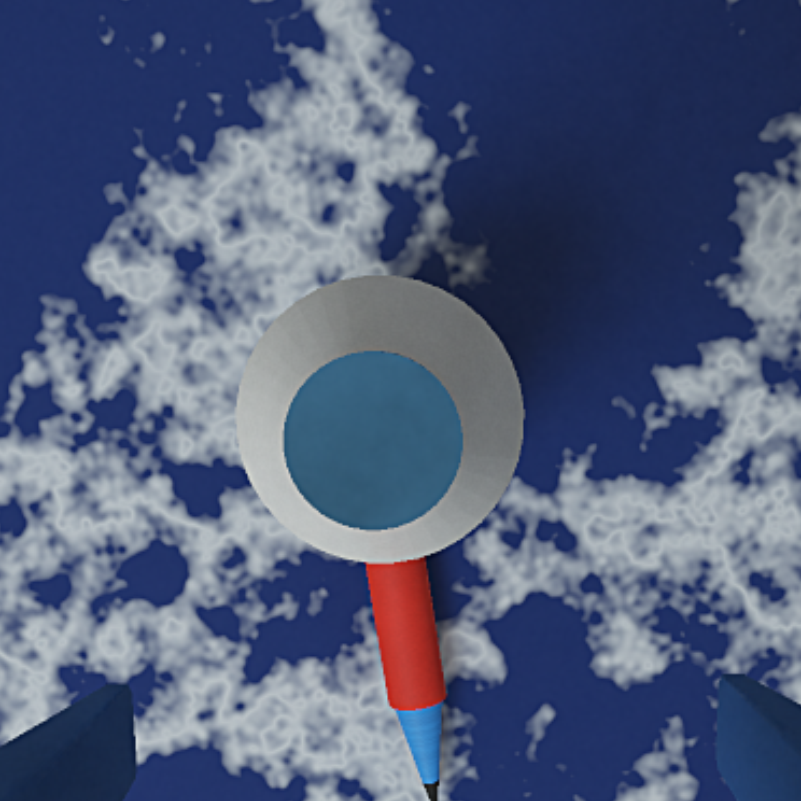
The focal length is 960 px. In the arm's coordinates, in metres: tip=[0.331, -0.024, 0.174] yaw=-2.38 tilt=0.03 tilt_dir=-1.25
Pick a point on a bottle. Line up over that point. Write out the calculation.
Bottle: at (380, 418)
Going straight down, the gripper lands at: (415, 520)
Gap right in the picture ≈ -0.006 m
Gap up in the picture ≈ 0.040 m
Picture right, in the arm's axes = (cos(yaw), sin(yaw)) = (cos(-2.38), sin(-2.38)) = (-0.724, -0.690)
Picture up, in the arm's axes = (-sin(yaw), cos(yaw)) = (0.690, -0.724)
Move = gap right × picture right + gap up × picture up = -0.006 × (-0.724, -0.690) + 0.040 × (0.690, -0.724) = (0.032, -0.025) m
Target = tip + move = (0.331, -0.024) + (0.032, -0.025) = (0.363, -0.049) m
Distance to move = √(0.032² + (-0.025)²) = 0.041 m
Lined up to begin with (within 0.02 m)? 0.041 ≥ 0.02, so no
